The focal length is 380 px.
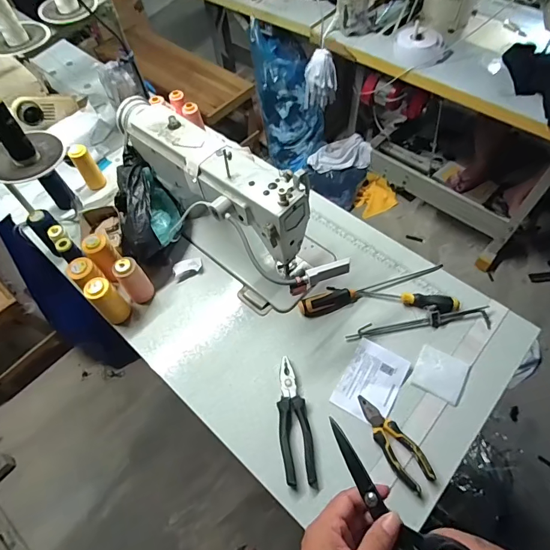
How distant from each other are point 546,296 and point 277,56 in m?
1.411

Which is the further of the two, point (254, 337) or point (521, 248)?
point (521, 248)

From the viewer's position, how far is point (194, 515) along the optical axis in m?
1.229

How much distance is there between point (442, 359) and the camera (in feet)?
2.262

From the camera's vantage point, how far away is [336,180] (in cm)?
171.5

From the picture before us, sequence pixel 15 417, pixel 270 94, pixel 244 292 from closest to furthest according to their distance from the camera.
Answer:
1. pixel 244 292
2. pixel 15 417
3. pixel 270 94

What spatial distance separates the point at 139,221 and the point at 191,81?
1.169 metres

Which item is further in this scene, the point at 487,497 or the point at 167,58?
the point at 167,58

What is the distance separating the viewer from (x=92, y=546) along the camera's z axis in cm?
116.8

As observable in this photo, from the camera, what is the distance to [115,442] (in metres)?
1.338

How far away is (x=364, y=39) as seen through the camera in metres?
1.223

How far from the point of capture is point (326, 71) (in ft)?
4.324

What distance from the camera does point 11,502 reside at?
1.223 meters

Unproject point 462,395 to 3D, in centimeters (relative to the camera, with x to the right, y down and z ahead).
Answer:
(32.2, 20.8, 65.5)

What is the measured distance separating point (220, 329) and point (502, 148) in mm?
1502

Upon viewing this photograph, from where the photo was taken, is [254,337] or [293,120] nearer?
[254,337]

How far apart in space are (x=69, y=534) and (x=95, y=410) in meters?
0.372

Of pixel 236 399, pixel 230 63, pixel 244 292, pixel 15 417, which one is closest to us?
pixel 236 399

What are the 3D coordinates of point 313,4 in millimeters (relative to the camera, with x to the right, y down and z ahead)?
(136, -949, 1339)

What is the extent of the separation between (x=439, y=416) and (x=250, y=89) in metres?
1.580

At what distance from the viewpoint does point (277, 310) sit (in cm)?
76.2

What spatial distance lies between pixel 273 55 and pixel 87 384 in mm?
1424

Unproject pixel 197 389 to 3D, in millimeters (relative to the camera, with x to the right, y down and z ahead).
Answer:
(-140, 208, 689)
